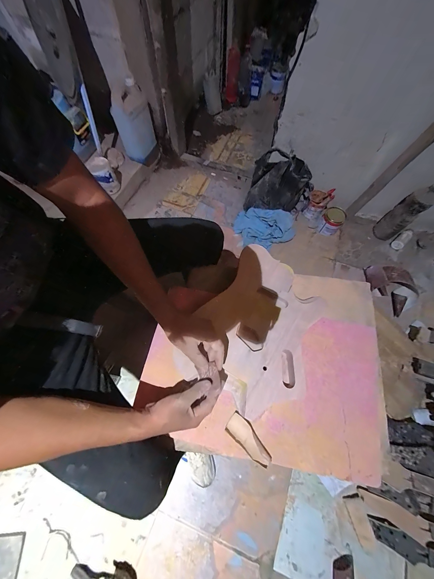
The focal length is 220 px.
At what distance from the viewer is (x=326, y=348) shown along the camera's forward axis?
541 mm

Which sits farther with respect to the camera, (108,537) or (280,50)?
(280,50)

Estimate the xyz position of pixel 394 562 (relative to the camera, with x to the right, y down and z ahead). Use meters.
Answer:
(0.572, 0.877, 0.696)

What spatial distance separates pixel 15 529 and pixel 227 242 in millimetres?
1305

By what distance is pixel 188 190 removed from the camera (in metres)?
1.284

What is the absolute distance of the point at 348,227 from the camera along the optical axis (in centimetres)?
122.1

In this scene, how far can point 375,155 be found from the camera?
94.6 centimetres

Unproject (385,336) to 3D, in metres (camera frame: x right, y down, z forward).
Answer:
(0.730, 0.204, 0.940)

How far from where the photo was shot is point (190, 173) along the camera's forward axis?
4.329 feet

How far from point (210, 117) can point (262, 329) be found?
5.461ft

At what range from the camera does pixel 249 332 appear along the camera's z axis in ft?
1.678

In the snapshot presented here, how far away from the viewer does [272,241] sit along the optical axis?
3.668 ft

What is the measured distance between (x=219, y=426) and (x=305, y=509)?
1.962 feet

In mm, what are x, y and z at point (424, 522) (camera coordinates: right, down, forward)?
(644, 724, 673)

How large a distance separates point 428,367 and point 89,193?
4.150 ft

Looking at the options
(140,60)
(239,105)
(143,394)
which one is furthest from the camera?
(239,105)

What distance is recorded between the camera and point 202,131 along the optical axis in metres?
1.407

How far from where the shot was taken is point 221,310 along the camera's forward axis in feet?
1.719

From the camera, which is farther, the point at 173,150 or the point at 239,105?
the point at 239,105

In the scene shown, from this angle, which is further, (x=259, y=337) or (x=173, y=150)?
(x=173, y=150)

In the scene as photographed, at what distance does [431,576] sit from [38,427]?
4.046 feet

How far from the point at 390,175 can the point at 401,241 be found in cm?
34.3

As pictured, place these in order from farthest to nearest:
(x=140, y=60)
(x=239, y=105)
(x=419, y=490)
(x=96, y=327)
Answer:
1. (x=239, y=105)
2. (x=140, y=60)
3. (x=419, y=490)
4. (x=96, y=327)
